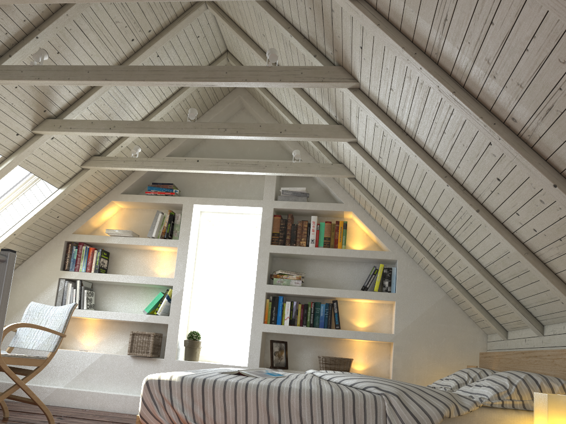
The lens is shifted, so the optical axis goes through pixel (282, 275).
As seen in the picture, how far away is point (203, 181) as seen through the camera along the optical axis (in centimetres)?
441

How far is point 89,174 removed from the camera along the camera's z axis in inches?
152

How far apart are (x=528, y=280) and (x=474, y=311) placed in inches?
46.1

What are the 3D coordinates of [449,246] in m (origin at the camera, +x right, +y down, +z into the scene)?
(0.96, -0.17, 2.80)

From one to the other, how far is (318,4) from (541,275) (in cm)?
151

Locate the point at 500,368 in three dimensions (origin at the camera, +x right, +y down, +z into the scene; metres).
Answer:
(1.34, 0.57, 2.98)

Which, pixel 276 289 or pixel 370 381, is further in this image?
pixel 276 289

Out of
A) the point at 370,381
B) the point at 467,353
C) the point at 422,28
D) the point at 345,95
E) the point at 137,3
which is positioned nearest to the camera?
the point at 422,28

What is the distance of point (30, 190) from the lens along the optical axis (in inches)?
151

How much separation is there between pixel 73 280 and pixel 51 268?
0.68 ft

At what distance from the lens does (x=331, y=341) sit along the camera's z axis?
4029 mm

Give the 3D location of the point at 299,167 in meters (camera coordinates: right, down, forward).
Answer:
(0.12, -0.79, 3.54)

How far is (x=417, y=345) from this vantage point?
3740mm

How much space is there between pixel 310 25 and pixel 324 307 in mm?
2179

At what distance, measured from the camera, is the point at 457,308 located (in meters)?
3.75

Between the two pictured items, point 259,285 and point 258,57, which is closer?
point 258,57

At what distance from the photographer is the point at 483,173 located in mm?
1963

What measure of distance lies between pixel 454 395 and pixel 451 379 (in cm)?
92

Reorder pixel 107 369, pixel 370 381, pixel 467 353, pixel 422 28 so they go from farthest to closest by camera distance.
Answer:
pixel 107 369
pixel 467 353
pixel 370 381
pixel 422 28

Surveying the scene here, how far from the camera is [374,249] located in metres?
4.11

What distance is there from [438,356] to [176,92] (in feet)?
9.48

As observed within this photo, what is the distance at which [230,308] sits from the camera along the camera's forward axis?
14.3 feet

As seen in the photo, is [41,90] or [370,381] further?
[41,90]
